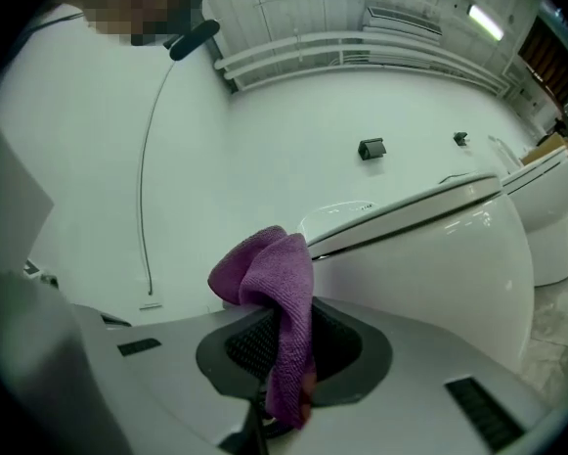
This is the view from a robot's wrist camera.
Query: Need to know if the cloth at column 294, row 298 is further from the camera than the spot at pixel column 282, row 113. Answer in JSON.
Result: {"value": false}
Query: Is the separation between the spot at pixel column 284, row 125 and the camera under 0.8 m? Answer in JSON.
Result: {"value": false}
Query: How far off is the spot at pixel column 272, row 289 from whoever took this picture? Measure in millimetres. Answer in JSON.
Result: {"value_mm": 90}
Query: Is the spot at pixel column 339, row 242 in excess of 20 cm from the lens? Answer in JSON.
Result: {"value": false}
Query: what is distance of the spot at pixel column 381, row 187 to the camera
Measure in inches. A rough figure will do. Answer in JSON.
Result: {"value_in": 34}
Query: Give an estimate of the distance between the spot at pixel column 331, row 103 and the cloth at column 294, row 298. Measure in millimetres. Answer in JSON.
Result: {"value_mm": 1691}
